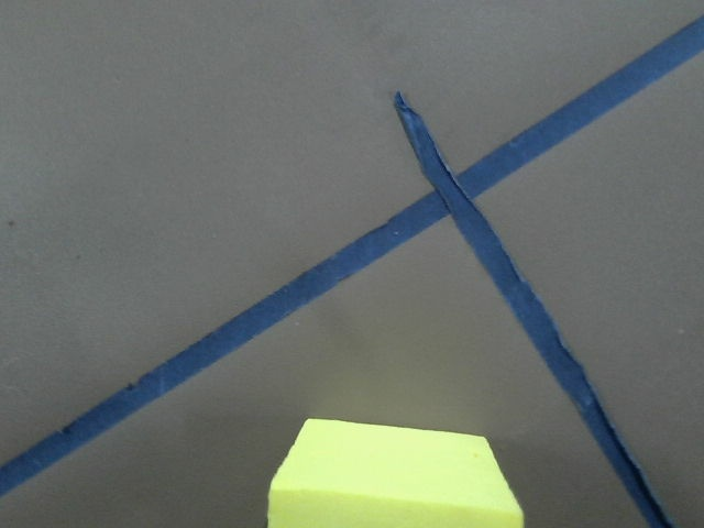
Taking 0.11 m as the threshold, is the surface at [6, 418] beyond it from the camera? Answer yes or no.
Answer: yes
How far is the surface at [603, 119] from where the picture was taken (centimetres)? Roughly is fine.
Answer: 18 cm
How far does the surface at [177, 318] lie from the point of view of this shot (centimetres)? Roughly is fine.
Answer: 19 cm
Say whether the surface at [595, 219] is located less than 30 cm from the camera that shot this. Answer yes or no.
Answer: yes
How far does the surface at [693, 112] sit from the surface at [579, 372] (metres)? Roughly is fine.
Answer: 0.10 m
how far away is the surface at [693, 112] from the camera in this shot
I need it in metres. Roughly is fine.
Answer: 0.18 m
